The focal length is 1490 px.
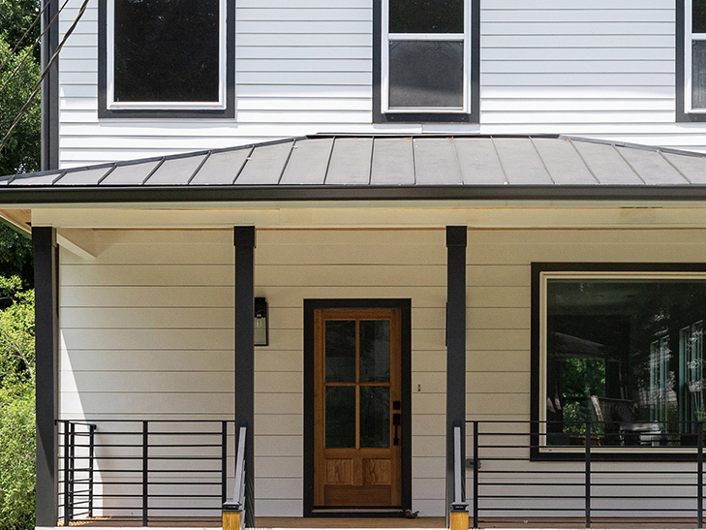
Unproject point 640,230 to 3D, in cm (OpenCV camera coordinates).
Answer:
(279, -34, 1434)

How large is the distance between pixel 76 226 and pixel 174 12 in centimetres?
276

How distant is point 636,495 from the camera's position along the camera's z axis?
13.8 meters

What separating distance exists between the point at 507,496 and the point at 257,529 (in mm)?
2717

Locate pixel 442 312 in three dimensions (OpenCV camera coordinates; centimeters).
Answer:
(86, 46, 1440)

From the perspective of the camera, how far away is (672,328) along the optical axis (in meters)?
14.2

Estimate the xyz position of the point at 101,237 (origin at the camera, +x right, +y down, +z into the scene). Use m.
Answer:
(-2.41, -0.26, 14.36)

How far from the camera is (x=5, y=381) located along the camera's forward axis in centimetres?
1936

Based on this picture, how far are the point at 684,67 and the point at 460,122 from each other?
224cm

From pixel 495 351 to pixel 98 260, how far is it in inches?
154

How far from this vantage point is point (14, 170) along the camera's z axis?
25.2 meters

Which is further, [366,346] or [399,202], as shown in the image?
[366,346]

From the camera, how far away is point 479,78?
1450cm

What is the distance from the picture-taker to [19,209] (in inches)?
503

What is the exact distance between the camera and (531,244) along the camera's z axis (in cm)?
1436

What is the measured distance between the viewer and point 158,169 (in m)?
13.2

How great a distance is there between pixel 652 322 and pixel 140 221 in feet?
16.5

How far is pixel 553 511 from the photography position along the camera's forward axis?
14068 mm

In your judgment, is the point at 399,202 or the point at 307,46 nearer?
the point at 399,202

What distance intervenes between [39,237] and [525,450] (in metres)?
4.98
